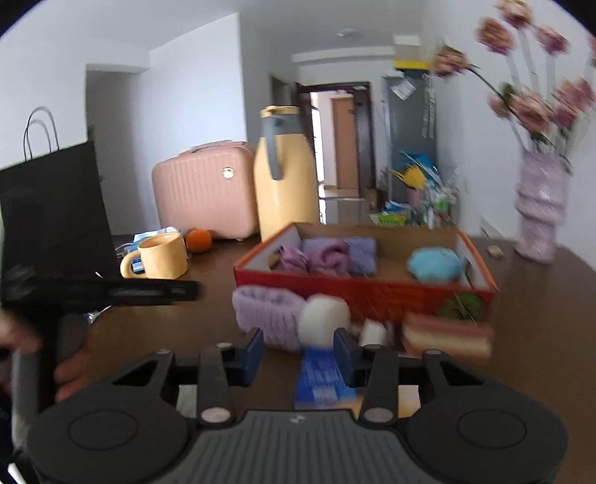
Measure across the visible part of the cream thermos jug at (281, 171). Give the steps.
Real size ~ 13.4 cm
Opposite edges: (253, 175), (315, 167)
Size in the image = sqrt((315 - 253)**2 + (175 - 167)**2) = 63 px
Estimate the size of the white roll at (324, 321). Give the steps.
Real size ~ 5.8 cm
Opposite edges: (321, 349), (327, 295)
Size in the image = sqrt((327 - 321)**2 + (349 - 295)**2) = 54 px
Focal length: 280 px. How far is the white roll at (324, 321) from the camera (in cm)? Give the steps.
Depth = focal length * real size / size in the image = 280 * 5.8 / 54 = 30.1 cm
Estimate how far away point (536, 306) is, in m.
0.314
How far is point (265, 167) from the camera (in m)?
0.543
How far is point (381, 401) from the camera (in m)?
0.067
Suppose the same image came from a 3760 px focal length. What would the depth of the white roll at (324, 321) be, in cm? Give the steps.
Depth = focal length * real size / size in the image = 3760 * 5.8 / 54 = 403.9 cm
